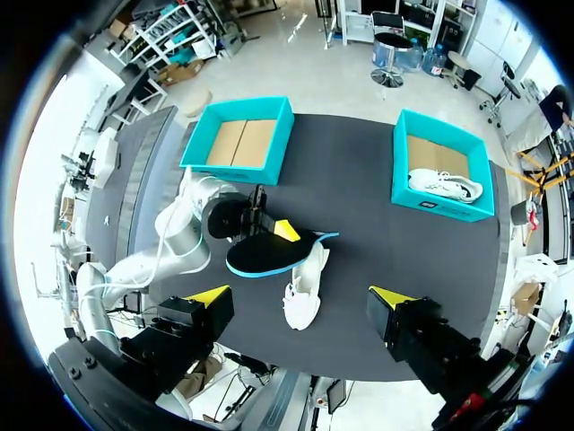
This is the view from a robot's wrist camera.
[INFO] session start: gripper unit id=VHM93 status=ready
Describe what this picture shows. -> In a cluttered workshop or lab, robotic grippers are positioned around a dark table with a white shoe, a flat dark insole and two open boxes on it.
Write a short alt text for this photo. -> A robot arm holds a dark insole near a white shoe on a work table, seen from a camera with a gripper at its edge.
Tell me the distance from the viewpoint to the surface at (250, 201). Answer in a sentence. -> Measured from the camera, the surface at (250, 201) is 32.9 cm away.
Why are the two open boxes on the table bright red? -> They aren't red; the two open boxes are teal.
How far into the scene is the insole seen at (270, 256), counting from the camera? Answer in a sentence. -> The photo places the insole seen at (270, 256) at a depth of 21.9 cm.
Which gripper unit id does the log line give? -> The log line gives the gripper unit id as VHM93.
